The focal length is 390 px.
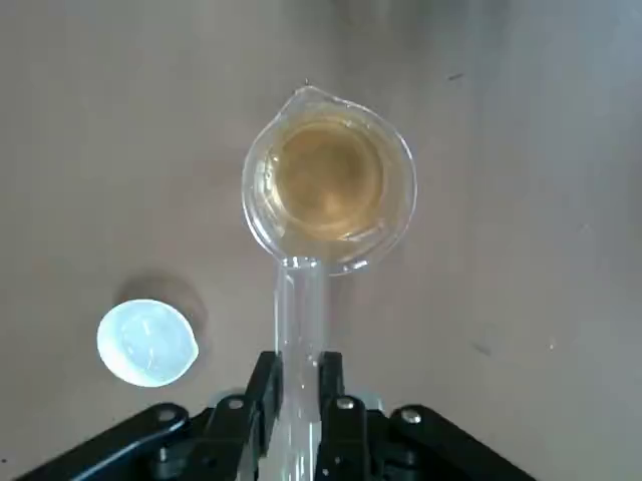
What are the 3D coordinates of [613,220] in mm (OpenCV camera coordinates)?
(215, -19, 285)

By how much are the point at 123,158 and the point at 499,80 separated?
0.827ft

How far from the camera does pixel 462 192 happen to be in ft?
0.90

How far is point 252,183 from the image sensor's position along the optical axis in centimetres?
24.5

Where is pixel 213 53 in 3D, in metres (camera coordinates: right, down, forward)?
(-0.068, -0.120, 0.240)

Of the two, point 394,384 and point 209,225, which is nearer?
point 209,225

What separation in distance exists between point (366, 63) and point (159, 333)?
0.745ft

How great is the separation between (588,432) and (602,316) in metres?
0.11

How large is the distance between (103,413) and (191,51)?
27.9 cm

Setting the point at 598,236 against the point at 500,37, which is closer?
the point at 500,37

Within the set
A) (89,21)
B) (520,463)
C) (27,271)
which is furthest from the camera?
(520,463)

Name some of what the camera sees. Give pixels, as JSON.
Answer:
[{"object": "clear glass test tube", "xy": [298, 321]}]

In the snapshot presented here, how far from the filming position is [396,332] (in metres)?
0.30

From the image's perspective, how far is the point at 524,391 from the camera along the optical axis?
323 millimetres

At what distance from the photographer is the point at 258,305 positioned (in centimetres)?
28.8

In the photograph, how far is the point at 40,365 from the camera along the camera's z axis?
0.959ft

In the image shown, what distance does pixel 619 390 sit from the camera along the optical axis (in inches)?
12.91

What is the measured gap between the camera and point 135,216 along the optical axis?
0.27 meters
